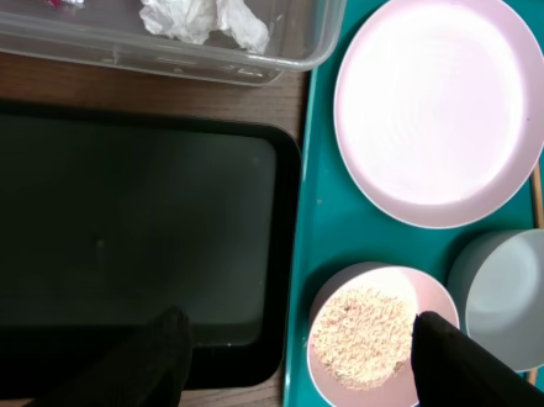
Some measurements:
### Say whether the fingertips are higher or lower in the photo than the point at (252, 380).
higher

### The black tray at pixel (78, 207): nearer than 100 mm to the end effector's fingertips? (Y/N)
N

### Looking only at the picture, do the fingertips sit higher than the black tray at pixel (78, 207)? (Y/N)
N

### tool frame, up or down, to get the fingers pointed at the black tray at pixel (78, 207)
down

